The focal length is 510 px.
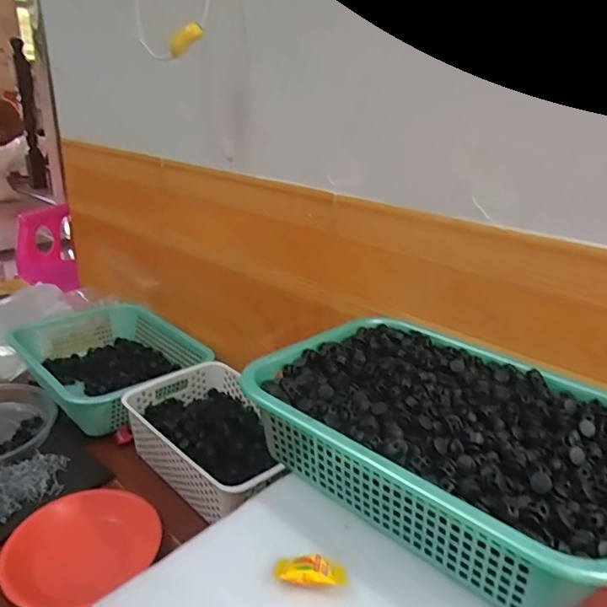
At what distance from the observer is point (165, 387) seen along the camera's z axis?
921 millimetres

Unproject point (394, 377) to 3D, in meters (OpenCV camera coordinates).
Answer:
(0.107, 0.086, 0.592)

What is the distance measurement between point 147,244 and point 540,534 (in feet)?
4.19

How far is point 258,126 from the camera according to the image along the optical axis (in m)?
0.85

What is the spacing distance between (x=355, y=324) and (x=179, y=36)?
525mm

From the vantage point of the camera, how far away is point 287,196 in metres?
0.88

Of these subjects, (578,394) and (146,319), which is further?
(146,319)

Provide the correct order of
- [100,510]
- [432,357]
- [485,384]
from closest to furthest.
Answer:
[485,384], [432,357], [100,510]

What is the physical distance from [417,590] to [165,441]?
47.4cm

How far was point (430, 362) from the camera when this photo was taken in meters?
0.62

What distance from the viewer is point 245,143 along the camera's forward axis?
91.0 cm

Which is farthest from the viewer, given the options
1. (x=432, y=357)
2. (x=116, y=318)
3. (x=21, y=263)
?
(x=21, y=263)

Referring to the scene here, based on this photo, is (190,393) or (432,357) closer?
(432,357)

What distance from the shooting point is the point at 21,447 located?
2.783ft

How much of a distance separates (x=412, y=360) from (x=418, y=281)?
240 millimetres

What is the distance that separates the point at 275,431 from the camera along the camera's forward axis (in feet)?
1.74

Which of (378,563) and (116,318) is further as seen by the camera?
(116,318)

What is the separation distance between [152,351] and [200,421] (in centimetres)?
37.0

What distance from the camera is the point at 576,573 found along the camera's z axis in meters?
0.33

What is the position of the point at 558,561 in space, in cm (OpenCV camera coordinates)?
(17.1, 17.4, 34.0)

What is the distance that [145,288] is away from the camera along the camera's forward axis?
1474 millimetres

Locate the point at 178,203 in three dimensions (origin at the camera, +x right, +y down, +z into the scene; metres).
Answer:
(-0.319, -0.255, 1.290)

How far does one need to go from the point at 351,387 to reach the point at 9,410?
72.7 centimetres
